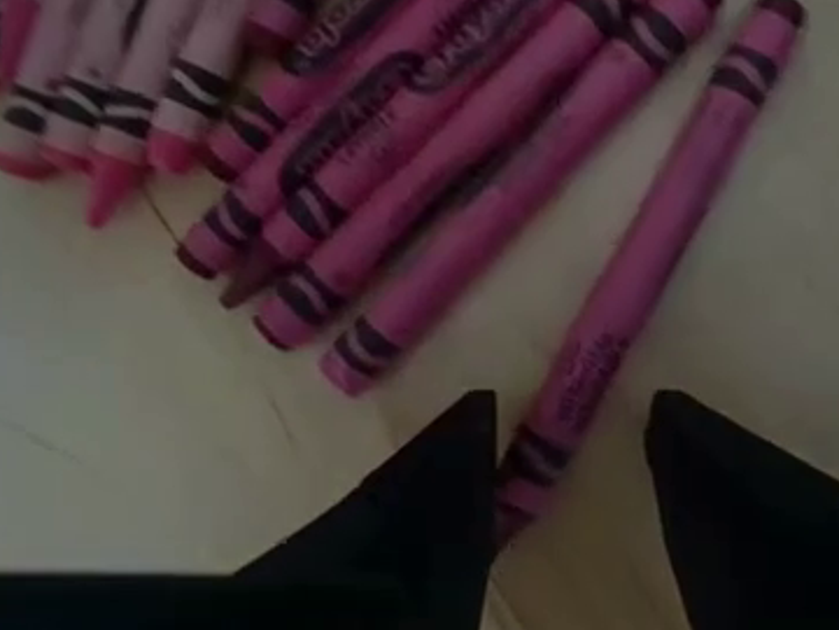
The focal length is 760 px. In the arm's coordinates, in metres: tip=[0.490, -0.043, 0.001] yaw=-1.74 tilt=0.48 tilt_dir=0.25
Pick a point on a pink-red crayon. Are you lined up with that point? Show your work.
Pink-red crayon: pixel (667, 24)
Where the gripper would land: (585, 430)
Offset right in the image ~ 0.013 m
Offset up in the image ~ 0.055 m
Image right, in the arm's axes = (cos(yaw), sin(yaw)) = (cos(-1.74), sin(-1.74)) = (-0.168, -0.986)
Image up, in the arm's axes = (-sin(yaw), cos(yaw)) = (0.986, -0.168)
Move = offset right * image right + offset up * image up = 0.013 * (-0.168, -0.986) + 0.055 * (0.986, -0.168) = (0.052, -0.022) m
Target = tip + move = (0.490, -0.043) + (0.052, -0.022) = (0.542, -0.065) m
Distance to move = sqrt(0.052**2 + (-0.022)**2) = 0.056 m
Lined up (within 0.02 m)? 0.056 >= 0.02, so no
